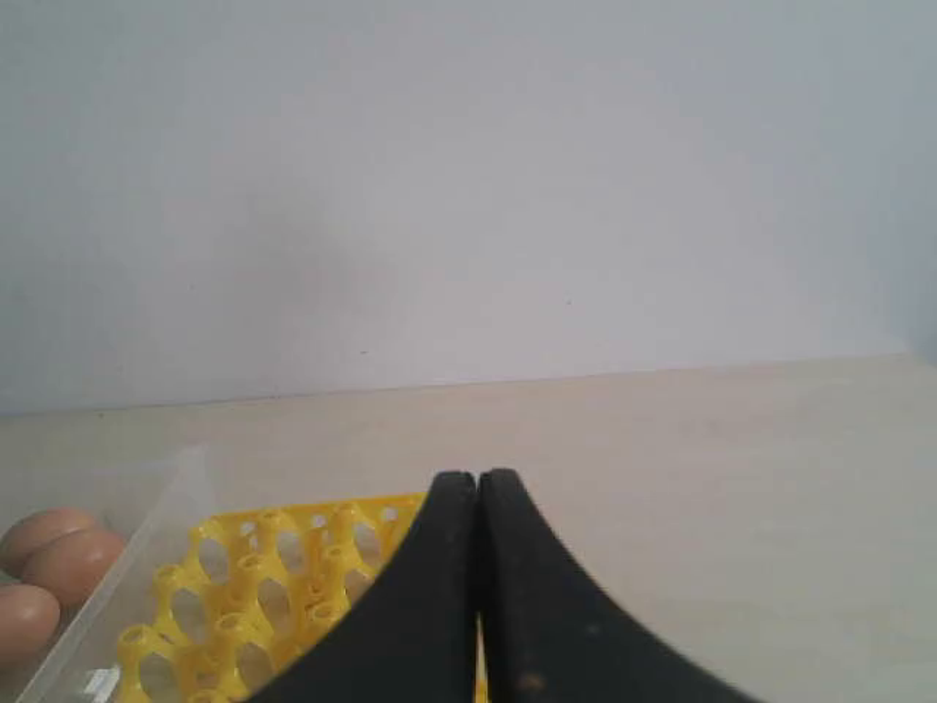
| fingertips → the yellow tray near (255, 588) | 30.2 centimeters |
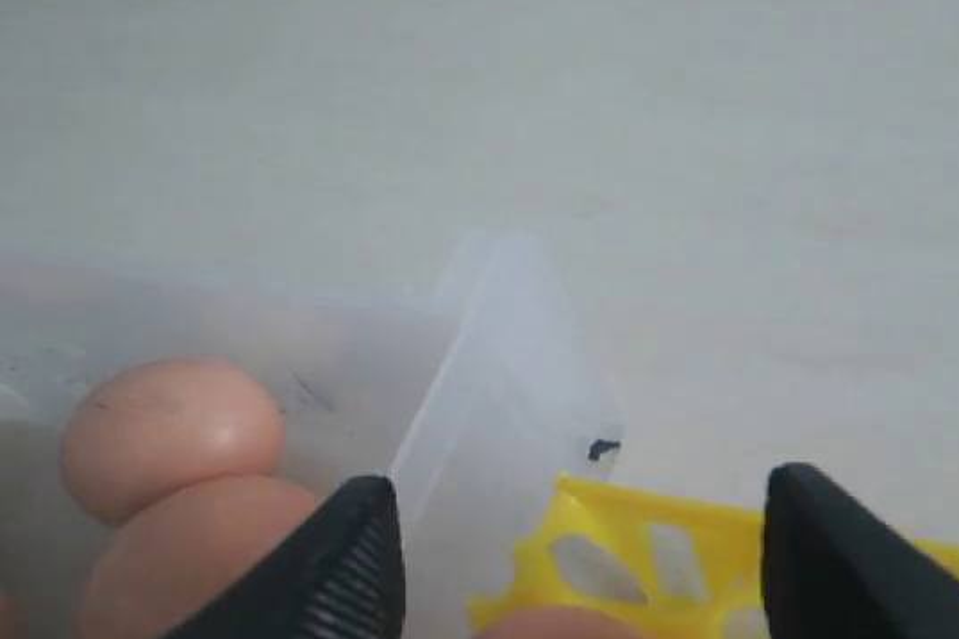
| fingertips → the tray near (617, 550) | 7.4 centimeters |
